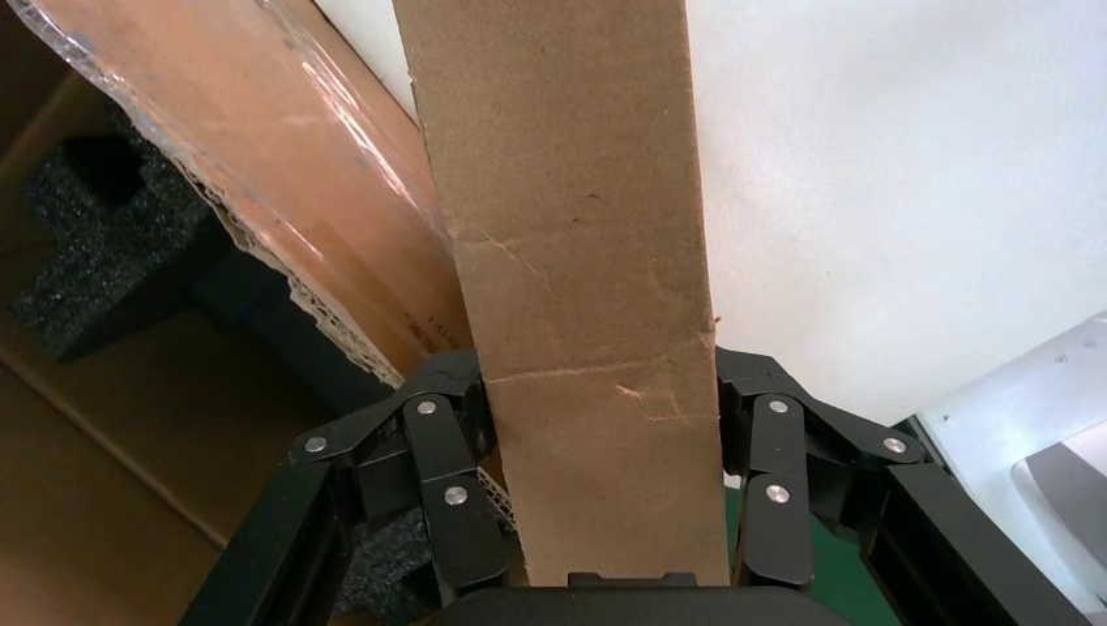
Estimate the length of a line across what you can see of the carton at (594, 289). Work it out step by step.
Physical size ≈ 5.3 cm
Opposite edges: (465, 301), (708, 279)
Size in the image = √((708 − 465)² + (301 − 279)²) = 244 px
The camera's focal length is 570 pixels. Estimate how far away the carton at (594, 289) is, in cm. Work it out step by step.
Depth = focal length × physical size ÷ size in the image = 570 × 5.3 ÷ 244 = 12.4 cm
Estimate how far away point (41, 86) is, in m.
0.294
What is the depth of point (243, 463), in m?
0.441
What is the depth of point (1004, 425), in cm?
84.5
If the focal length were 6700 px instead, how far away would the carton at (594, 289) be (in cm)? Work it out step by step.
Depth = focal length × physical size ÷ size in the image = 6700 × 5.3 ÷ 244 = 145.5 cm
